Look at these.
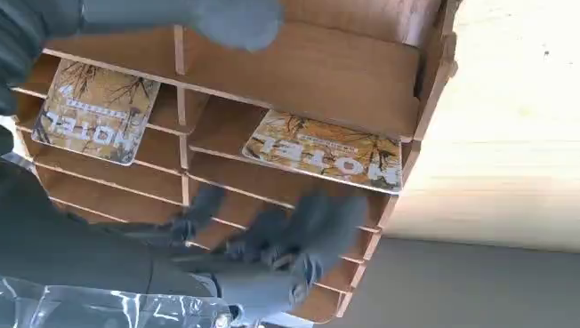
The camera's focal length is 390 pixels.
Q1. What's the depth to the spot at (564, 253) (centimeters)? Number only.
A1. 35.6

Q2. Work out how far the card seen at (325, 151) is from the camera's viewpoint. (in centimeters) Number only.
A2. 14.0

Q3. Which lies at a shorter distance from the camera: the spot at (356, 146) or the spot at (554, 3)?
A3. spot at (356, 146)

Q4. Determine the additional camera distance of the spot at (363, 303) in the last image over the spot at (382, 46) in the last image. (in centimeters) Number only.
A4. 19.8

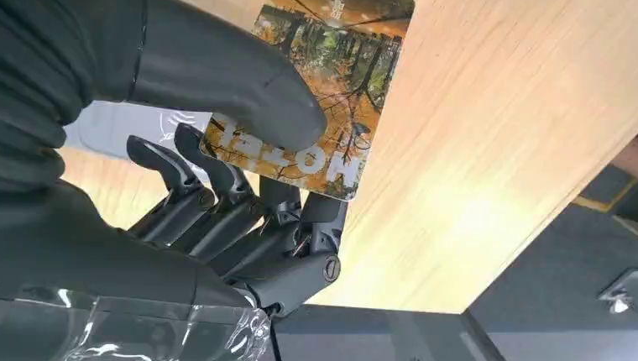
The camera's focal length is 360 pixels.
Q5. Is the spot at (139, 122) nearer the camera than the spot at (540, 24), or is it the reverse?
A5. spot at (139, 122)

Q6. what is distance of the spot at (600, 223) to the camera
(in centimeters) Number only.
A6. 219.6

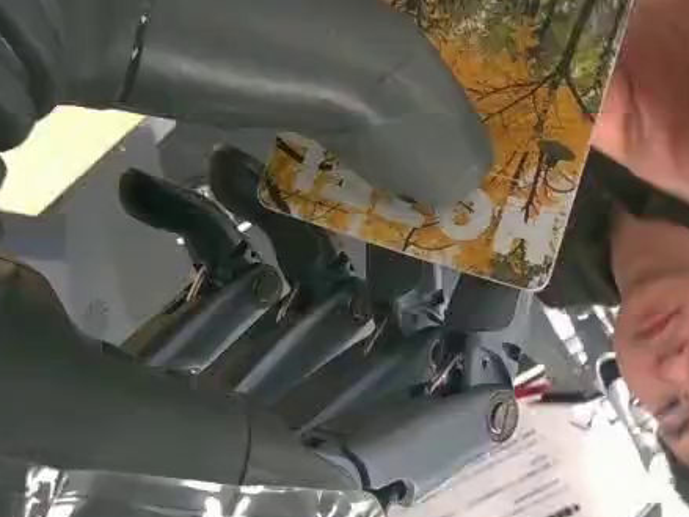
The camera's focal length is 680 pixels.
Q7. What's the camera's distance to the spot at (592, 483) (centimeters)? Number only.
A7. 662.4

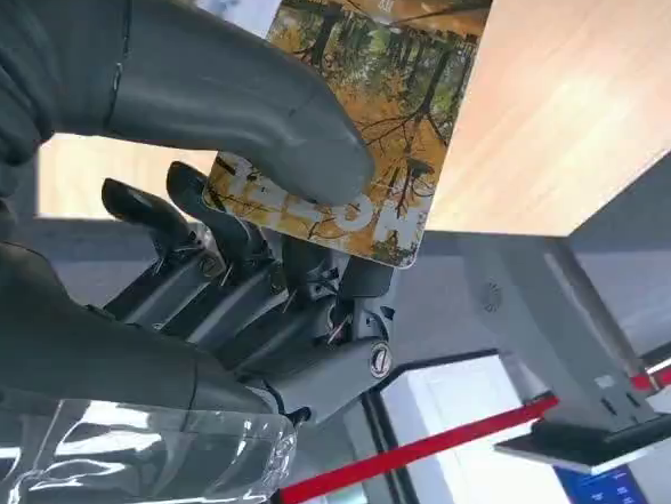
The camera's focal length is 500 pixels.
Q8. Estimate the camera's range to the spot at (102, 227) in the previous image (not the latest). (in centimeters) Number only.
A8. 160.7

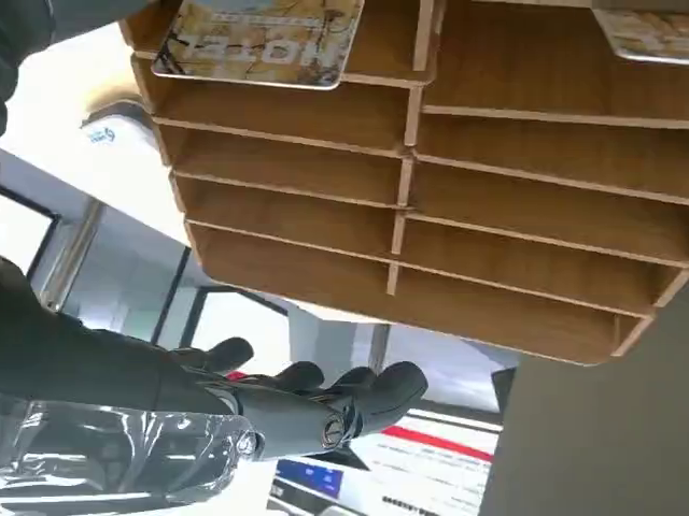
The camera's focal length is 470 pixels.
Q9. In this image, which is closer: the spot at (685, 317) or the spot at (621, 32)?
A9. spot at (621, 32)

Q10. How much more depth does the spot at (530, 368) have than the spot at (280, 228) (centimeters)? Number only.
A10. 14.9

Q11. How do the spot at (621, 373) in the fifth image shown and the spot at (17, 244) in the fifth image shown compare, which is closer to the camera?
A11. spot at (621, 373) in the fifth image shown

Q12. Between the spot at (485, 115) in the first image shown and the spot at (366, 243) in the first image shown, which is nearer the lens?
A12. spot at (366, 243) in the first image shown

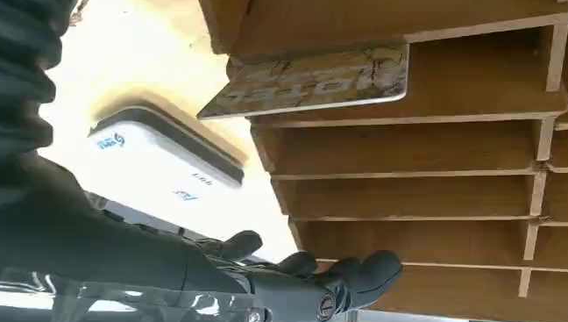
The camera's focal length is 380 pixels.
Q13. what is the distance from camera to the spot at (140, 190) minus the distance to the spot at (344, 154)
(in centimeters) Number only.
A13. 33.2

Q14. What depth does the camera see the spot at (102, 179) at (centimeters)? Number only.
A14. 46.0

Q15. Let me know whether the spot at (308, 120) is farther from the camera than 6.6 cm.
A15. yes

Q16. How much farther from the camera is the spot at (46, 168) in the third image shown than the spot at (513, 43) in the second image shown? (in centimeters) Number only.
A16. 39.9

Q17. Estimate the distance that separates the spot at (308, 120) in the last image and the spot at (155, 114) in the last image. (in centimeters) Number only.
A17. 22.0

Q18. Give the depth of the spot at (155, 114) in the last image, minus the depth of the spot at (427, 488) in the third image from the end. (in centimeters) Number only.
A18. -305.9

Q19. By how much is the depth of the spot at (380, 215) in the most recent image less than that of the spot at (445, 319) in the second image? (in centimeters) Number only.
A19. 125.5

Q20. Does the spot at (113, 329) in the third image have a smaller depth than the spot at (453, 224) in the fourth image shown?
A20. no

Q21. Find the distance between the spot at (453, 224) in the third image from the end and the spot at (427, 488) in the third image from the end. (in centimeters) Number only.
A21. 332.0

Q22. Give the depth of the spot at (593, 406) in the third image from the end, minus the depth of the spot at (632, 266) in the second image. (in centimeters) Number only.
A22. -144.6

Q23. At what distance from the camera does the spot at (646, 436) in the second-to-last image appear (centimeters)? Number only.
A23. 29.7

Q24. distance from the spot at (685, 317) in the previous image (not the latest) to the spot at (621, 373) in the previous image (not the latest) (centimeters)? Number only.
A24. 6.0

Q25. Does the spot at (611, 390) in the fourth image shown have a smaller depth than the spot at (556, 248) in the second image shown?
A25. yes

